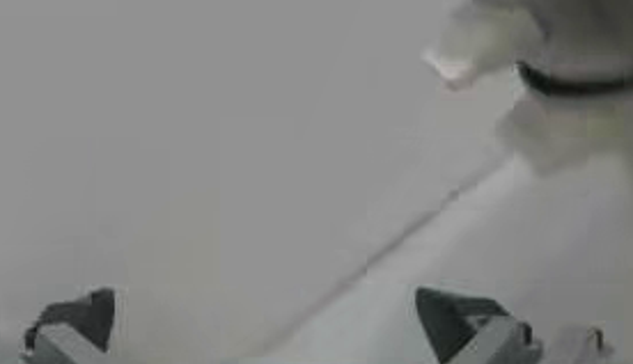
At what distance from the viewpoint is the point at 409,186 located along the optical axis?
2.395 feet

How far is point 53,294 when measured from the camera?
72.9cm

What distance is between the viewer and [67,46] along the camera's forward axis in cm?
66.4

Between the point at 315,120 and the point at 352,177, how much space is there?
0.066 meters

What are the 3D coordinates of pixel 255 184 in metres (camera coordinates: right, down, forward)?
(-0.060, 0.001, 0.715)

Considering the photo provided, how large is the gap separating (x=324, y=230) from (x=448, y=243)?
0.405 feet

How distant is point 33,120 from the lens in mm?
679

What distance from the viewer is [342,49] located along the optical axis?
2.255ft

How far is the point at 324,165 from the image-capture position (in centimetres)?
71.6

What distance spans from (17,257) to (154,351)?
16.6cm

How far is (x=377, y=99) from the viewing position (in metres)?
0.704

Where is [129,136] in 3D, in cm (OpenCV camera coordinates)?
(-17.6, -4.3, 69.1)

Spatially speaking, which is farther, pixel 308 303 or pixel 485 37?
pixel 308 303

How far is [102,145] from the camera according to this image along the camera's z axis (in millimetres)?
692

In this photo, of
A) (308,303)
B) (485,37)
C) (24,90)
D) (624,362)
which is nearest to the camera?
(485,37)

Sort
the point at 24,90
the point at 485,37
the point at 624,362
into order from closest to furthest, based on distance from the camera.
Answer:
the point at 485,37, the point at 624,362, the point at 24,90

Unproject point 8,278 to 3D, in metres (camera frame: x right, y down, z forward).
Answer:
(-0.305, 0.095, 0.721)

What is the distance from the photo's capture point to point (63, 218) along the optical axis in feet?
2.324

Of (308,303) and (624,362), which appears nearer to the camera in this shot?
(624,362)

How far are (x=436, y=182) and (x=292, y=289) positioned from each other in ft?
0.569

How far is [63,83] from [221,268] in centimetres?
23.4

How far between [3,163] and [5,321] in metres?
0.163

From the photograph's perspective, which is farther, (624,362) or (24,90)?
(24,90)
